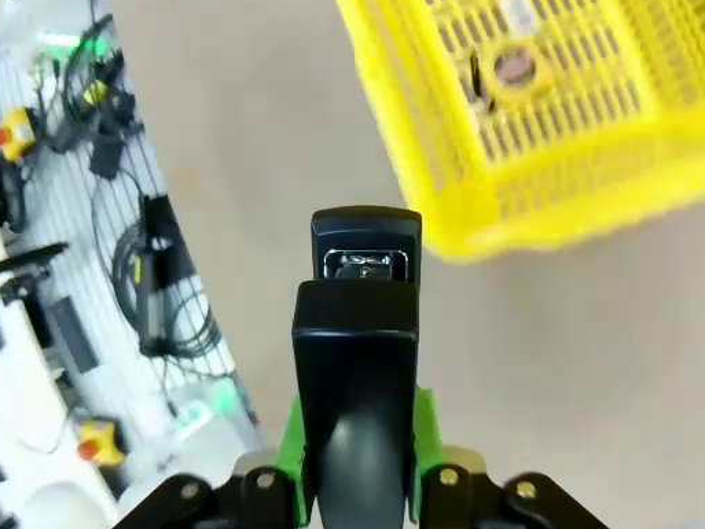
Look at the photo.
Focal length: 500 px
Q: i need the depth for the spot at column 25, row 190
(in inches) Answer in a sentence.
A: Relative to the camera, the spot at column 25, row 190 sits at a depth of 33.3 inches.
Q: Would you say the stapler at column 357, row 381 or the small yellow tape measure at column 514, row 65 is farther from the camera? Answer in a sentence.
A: In this photo, of the stapler at column 357, row 381 and the small yellow tape measure at column 514, row 65, the more distant one is the small yellow tape measure.
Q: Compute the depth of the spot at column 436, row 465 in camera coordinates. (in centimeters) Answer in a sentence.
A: The spot at column 436, row 465 is at a depth of 10.2 centimeters.
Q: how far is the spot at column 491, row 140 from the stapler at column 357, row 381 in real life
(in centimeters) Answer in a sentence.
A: distance from the stapler at column 357, row 381 to the spot at column 491, row 140 is roughly 39.4 centimeters
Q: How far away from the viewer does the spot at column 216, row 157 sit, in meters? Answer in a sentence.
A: The distance between the lens and the spot at column 216, row 157 is 0.547 meters.
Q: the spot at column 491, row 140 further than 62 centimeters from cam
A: no
